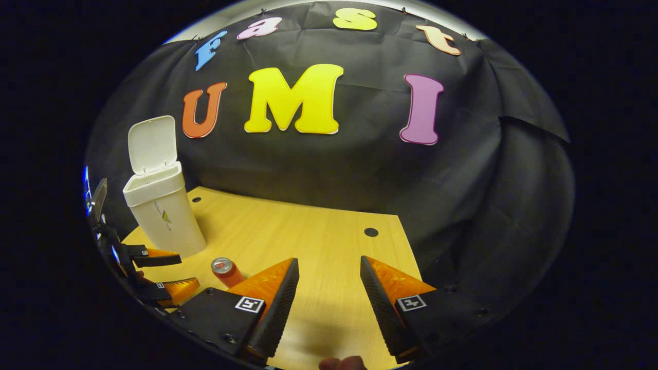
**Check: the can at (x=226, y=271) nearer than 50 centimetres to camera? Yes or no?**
Yes.

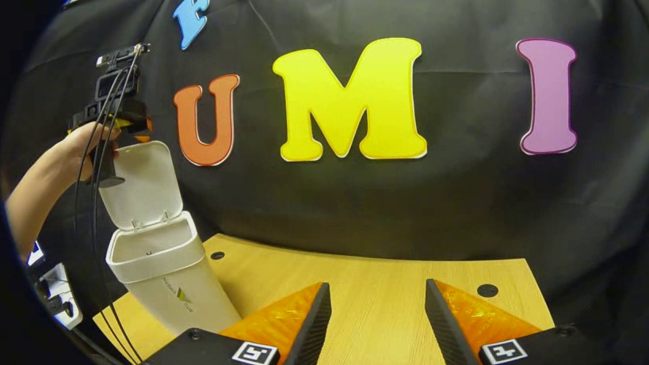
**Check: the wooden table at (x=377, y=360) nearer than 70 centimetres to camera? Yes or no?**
Yes.

